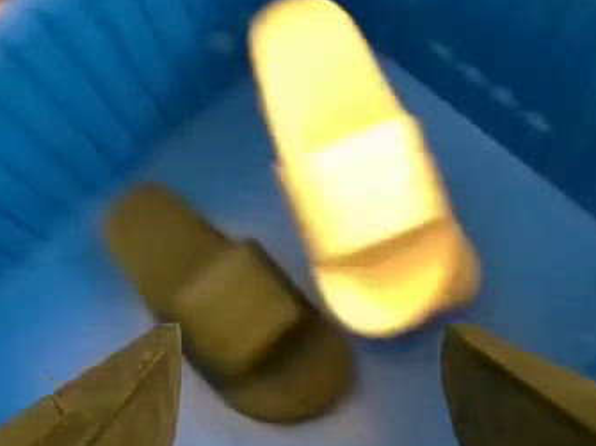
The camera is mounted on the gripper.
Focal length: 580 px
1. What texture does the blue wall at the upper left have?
It has a row of parallel raised ridges.
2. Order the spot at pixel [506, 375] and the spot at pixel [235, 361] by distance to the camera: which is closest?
the spot at pixel [506, 375]
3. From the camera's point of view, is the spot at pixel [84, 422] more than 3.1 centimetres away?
yes
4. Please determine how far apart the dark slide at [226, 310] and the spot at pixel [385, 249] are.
Around 13.2 centimetres.
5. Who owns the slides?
Can't tell from the photo.
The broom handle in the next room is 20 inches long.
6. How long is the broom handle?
The broom handle is 20 inches long.
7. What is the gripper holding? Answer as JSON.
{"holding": null}
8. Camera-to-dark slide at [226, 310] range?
It's about 45.0 centimetres away.
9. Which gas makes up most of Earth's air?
Nitrogen.
